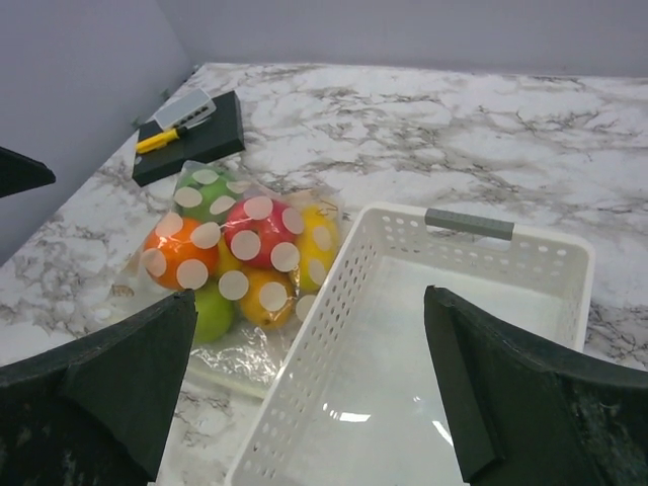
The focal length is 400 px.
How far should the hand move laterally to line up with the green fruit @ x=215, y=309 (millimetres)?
That's 112 millimetres left.
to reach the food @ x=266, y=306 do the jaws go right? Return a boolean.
false
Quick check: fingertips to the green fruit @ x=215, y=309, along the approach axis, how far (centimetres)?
13.9 centimetres ahead.
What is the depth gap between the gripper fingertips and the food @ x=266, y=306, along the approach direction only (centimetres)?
13.4 centimetres along the approach axis.
